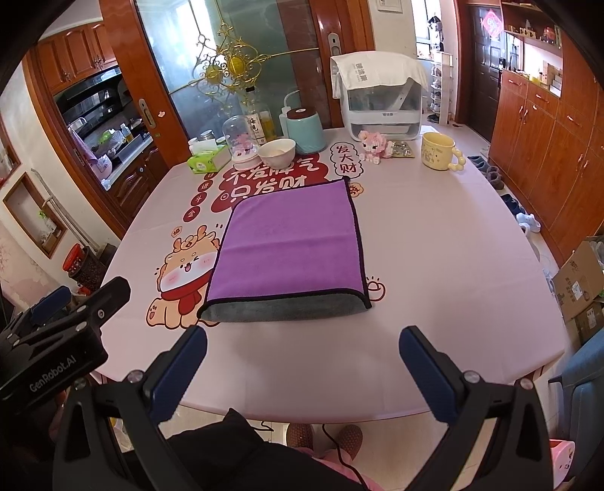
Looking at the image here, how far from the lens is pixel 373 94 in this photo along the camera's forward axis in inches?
20.90

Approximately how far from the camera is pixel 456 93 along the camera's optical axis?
1.926m

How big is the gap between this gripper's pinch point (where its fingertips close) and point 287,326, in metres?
0.237

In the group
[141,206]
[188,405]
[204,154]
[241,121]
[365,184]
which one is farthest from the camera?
[141,206]

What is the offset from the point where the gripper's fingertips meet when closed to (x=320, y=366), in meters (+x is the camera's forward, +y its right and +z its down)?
(0.180, 0.024, 0.117)

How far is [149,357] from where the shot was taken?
354 millimetres

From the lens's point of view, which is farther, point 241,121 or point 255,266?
point 241,121

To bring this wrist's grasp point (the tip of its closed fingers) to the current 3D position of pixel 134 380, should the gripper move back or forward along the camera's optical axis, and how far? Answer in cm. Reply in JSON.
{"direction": "back", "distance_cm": 6.8}

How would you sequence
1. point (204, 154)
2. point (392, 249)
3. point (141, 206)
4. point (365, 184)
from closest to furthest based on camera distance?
point (392, 249), point (365, 184), point (204, 154), point (141, 206)

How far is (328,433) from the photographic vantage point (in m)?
0.783

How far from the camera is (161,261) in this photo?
506 millimetres

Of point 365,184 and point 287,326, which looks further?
point 365,184

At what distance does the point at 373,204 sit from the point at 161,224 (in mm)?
600

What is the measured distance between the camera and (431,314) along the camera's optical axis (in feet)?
1.041

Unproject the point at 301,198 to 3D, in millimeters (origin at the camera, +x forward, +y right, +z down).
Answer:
(527, -4, -142)

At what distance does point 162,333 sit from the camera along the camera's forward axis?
382mm

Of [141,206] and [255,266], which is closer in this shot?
[255,266]

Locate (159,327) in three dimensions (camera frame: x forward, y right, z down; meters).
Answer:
(0.391, -0.293, 0.138)

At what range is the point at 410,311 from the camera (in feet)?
1.078

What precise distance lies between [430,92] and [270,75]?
2.873m

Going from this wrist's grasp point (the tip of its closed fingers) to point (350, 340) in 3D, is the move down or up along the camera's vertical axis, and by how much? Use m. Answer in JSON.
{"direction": "down", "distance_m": 0.084}

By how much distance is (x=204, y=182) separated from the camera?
68.9cm

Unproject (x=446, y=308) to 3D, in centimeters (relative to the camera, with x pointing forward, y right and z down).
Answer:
(31.7, 23.3, 7.9)

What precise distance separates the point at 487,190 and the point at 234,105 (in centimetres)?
91.3

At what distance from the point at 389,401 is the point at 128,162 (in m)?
1.992

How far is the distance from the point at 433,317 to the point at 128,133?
2.229 meters

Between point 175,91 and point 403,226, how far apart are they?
0.949 m
